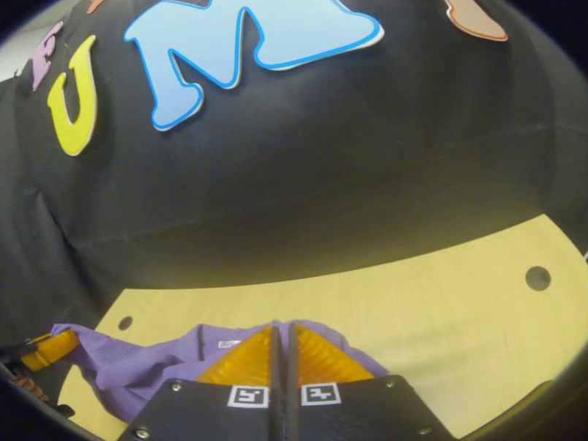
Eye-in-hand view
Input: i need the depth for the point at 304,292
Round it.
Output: Close to 0.37 m.
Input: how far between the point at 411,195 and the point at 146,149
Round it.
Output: The distance is about 0.41 m.
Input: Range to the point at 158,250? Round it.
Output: Maybe 0.44 m.
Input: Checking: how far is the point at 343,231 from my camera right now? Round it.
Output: The depth is 0.34 m.
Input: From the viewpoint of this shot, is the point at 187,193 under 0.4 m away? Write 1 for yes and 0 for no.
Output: 1
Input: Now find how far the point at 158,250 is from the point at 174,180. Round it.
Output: Roughly 0.21 m.
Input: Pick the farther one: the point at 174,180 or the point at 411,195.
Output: I think the point at 174,180.
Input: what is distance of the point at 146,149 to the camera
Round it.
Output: 0.32 m from the camera.
